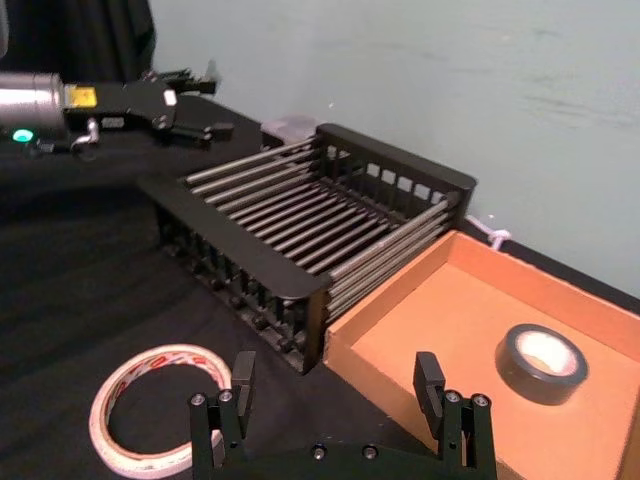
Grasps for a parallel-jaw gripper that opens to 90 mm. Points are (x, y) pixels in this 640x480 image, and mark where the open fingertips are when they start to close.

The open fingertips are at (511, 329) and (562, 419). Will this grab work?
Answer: Yes

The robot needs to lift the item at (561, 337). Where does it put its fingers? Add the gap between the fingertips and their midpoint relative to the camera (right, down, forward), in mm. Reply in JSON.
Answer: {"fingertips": [[486, 340], [590, 402]], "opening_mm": 82, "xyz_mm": [167, 97, 308]}

